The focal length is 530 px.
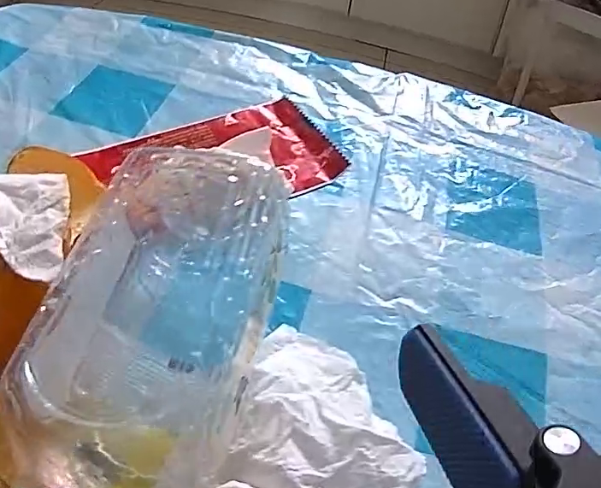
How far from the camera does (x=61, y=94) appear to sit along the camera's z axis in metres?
0.275

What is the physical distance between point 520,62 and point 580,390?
0.950 m

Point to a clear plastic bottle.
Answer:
(143, 372)

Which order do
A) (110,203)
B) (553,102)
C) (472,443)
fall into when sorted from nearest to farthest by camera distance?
(472,443)
(110,203)
(553,102)

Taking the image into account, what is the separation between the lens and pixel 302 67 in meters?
0.325

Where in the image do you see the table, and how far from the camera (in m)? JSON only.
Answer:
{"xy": [538, 218], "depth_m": 0.267}

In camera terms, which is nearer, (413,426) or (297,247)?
(413,426)

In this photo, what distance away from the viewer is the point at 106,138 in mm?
257

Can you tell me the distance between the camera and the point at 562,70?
937 mm

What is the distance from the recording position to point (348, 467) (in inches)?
5.51

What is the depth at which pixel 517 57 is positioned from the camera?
984 mm

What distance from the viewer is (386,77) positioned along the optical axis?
0.330 metres

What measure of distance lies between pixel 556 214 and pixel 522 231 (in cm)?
3.1

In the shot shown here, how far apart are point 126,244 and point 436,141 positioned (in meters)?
0.210

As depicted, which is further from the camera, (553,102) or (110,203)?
(553,102)

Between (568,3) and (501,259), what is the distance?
0.827 metres

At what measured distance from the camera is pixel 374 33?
1.213 metres

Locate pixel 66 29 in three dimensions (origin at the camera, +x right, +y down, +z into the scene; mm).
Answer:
(-160, -150, 319)

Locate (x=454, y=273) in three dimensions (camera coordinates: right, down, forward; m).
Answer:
(0.071, 0.014, 0.233)

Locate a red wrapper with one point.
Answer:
(238, 145)
